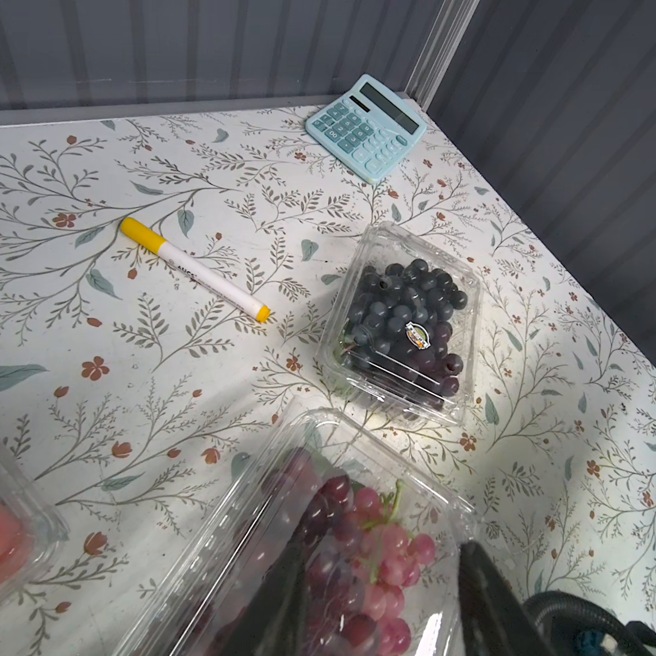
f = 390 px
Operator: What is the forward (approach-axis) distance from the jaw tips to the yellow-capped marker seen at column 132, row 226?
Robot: roughly 10.7 in
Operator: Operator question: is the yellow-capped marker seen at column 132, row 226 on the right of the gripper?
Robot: no
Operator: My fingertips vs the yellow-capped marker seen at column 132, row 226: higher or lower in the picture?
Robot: lower
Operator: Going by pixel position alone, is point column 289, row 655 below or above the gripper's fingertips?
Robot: below
